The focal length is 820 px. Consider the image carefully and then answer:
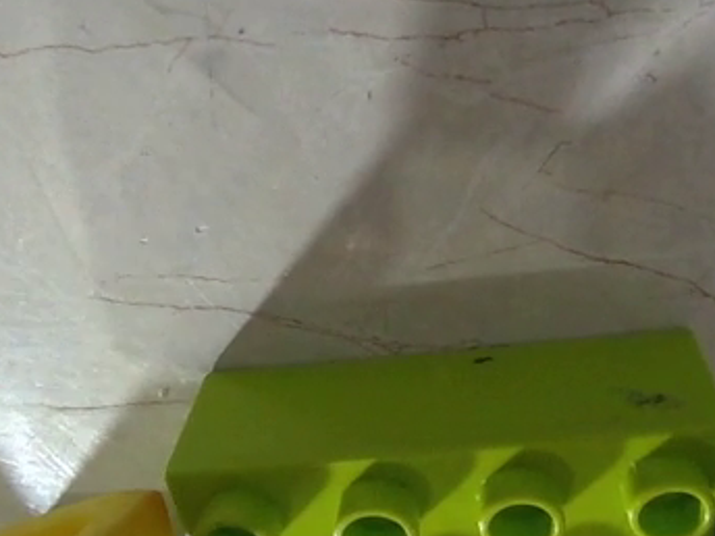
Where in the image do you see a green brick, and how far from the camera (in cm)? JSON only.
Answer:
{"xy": [464, 483], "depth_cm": 9.1}

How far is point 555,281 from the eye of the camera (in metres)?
0.099

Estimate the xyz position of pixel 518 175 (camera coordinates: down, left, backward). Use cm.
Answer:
(-1.1, -1.9, -9.3)

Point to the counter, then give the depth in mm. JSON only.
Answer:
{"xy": [402, 36], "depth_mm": 87}

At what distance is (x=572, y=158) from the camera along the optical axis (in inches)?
3.60

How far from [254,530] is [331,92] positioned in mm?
49

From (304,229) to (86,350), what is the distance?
0.116 feet

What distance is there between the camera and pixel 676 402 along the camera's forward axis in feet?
0.293

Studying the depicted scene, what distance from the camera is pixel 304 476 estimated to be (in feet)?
0.304

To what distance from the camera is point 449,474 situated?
9.1 centimetres

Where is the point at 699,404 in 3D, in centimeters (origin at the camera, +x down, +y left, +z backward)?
(1.5, -3.8, -8.9)

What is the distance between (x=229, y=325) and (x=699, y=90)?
0.064m

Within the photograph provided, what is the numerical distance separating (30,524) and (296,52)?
0.181 feet

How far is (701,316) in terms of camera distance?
100 mm

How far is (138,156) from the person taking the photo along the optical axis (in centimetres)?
9.7

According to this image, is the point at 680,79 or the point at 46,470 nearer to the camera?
the point at 680,79

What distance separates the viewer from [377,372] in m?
0.104
